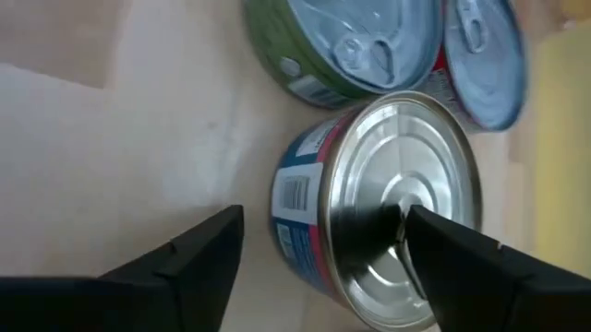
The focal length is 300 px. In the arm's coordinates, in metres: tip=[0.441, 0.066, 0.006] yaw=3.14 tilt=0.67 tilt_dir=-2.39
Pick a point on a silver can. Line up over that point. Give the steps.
Silver can: at (384, 157)
Spot straight below the gripper: (325, 218)
Error right in the picture ≈ 0.008 m
Error up in the picture ≈ 0.020 m
Picture right, in the arm's axes = (cos(yaw), sin(yaw)) = (cos(3.14), sin(3.14)) = (-1.000, 0.002)
Picture up, in the arm's axes = (-sin(yaw), cos(yaw)) = (-0.002, -1.000)
Move = error right × picture right + error up × picture up = 0.008 × (-1.000, 0.002) + 0.020 × (-0.002, -1.000) = (-0.008, -0.020) m
New position = tip + move = (0.441, 0.066) + (-0.008, -0.020) = (0.433, 0.046) m
Length of the move = √((-0.008)² + (-0.020)²) = 0.022 m
Lined up to begin with (within 0.02 m)? 0.022 ≥ 0.02, so no
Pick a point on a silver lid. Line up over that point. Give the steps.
Silver lid: at (404, 165)
Spot straight below the gripper: (325, 218)
Error right in the picture ≈ 0.017 m
Error up in the picture ≈ 0.018 m
Picture right, in the arm's axes = (cos(yaw), sin(yaw)) = (cos(3.14), sin(3.14)) = (-1.000, 0.002)
Picture up, in the arm's axes = (-sin(yaw), cos(yaw)) = (-0.002, -1.000)
Move = error right × picture right + error up × picture up = 0.017 × (-1.000, 0.002) + 0.018 × (-0.002, -1.000) = (-0.017, -0.018) m
New position = tip + move = (0.441, 0.066) + (-0.017, -0.018) = (0.424, 0.048) m
Length of the move = √((-0.017)² + (-0.018)²) = 0.025 m
Lined up to begin with (within 0.02 m)? 0.025 ≥ 0.02, so no
